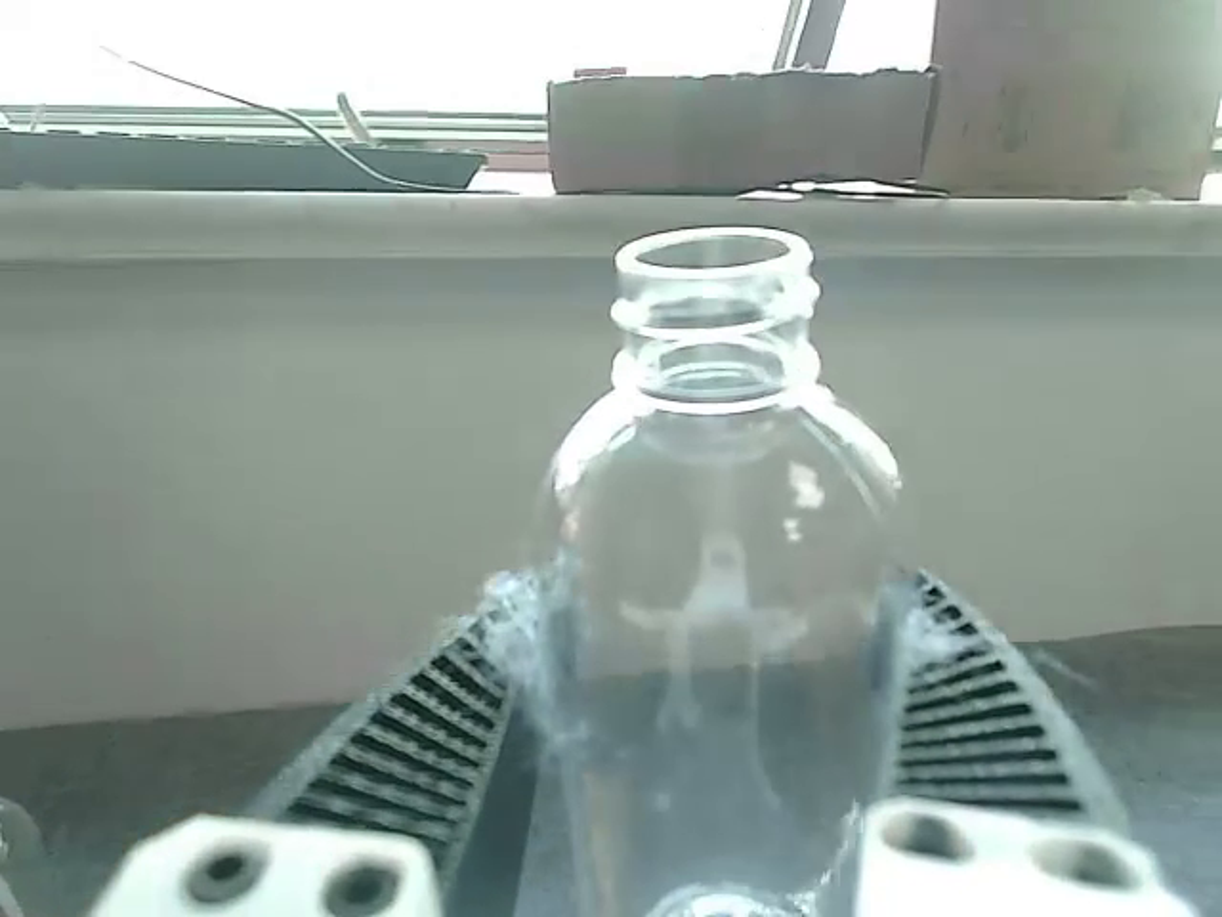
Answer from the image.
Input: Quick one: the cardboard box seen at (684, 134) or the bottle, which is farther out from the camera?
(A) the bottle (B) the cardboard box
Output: (B) the cardboard box
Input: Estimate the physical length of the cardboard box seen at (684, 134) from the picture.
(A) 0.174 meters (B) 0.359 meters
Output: (A) 0.174 meters
